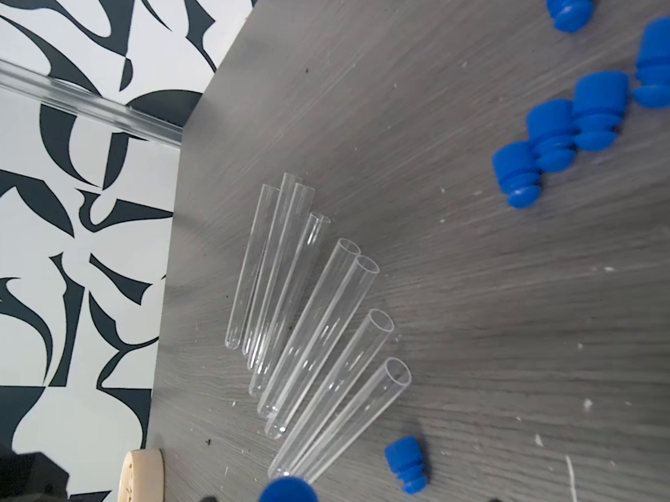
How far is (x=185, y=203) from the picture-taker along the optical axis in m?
0.725

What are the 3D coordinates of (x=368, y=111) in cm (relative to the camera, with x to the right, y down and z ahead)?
(2.3, -8.4, 27.0)

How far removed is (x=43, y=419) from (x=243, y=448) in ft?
1.656

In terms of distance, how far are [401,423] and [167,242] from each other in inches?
28.17

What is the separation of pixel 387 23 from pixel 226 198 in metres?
0.309

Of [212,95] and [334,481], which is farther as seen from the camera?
[212,95]

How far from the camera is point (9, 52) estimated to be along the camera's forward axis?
26.95 inches

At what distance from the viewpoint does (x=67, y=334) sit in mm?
692

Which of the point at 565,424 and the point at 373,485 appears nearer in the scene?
the point at 565,424

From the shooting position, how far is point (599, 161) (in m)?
0.134

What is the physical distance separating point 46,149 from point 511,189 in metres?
0.811

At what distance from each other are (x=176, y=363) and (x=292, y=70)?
16.36 inches

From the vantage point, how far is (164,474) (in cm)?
54.9

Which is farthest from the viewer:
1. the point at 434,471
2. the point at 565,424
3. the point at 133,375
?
the point at 133,375

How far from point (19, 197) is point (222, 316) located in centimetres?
47.3

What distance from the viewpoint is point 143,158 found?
0.810m

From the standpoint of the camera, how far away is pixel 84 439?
674mm

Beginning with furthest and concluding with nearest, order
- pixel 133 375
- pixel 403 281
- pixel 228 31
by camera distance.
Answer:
pixel 133 375 → pixel 228 31 → pixel 403 281

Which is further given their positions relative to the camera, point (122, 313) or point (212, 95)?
point (122, 313)

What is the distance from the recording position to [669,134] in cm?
11.8

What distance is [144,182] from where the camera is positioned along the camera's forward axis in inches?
31.65

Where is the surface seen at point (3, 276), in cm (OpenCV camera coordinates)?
(-51.4, 4.2, 66.3)

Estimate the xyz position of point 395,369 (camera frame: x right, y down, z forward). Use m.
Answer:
(0.032, 0.058, 0.201)
